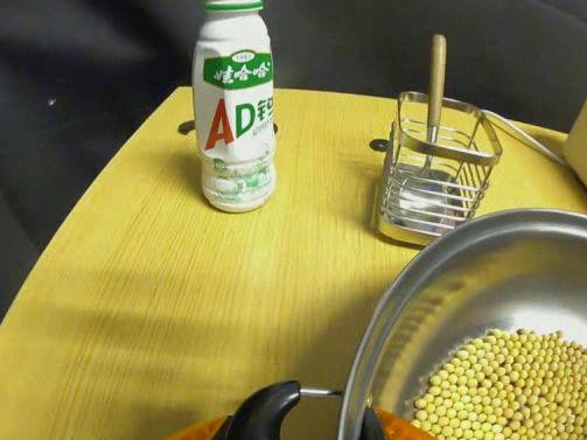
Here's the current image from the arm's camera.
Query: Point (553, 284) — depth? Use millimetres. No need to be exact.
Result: 213 mm
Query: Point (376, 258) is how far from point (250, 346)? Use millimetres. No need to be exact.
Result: 122 mm
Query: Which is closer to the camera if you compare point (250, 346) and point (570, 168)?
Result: Point (250, 346)
